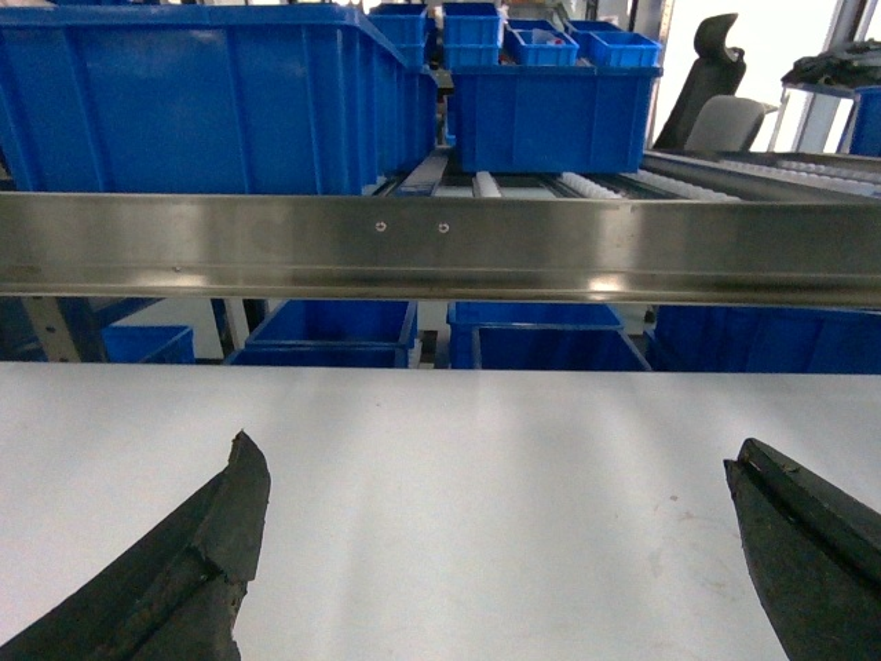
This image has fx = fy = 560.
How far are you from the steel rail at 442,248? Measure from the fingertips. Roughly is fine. Approx. 0.44 m.
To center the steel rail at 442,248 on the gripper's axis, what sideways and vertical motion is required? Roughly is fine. Left by 0.01 m and down by 0.12 m.
